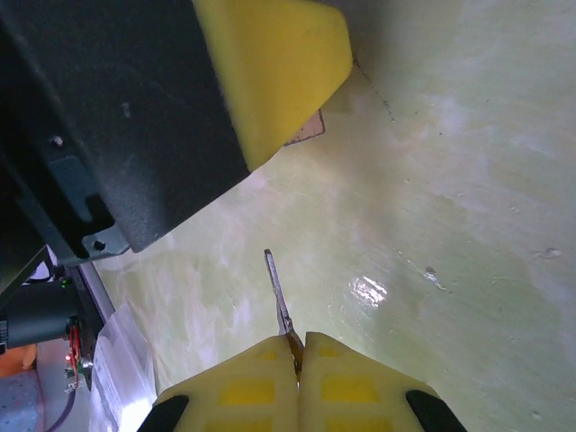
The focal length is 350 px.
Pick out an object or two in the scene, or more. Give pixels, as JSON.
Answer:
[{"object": "pinched key", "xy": [278, 297]}]

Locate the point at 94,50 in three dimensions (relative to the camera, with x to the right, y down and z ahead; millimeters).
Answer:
(-33, -28, 59)

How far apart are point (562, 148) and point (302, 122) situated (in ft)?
0.17

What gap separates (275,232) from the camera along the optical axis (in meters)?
0.13

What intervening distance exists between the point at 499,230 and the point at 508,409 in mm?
39

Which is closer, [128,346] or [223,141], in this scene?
[223,141]

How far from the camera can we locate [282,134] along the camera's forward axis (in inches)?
2.88

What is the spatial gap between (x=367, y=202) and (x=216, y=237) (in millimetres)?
88

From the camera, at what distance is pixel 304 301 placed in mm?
123

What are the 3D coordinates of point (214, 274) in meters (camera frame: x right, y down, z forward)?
(-0.037, 0.028, 0.169)

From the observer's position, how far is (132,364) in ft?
0.77

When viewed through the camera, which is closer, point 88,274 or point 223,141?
point 223,141

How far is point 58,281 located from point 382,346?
0.39 meters

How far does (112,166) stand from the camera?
0.07 m

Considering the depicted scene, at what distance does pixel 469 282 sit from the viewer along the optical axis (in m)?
0.08

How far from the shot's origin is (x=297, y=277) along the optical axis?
126 millimetres

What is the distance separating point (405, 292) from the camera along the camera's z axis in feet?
0.31

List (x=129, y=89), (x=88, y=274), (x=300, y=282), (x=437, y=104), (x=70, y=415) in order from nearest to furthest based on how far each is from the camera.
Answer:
(x=129, y=89)
(x=437, y=104)
(x=300, y=282)
(x=88, y=274)
(x=70, y=415)
